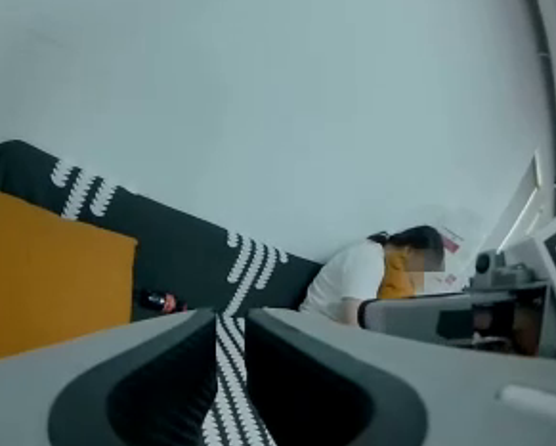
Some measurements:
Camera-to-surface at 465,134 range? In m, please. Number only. 1.53
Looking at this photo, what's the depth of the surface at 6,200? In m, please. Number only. 0.49
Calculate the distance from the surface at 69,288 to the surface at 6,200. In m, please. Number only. 0.27
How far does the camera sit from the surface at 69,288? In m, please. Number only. 0.49
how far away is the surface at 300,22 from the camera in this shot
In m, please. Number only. 0.78
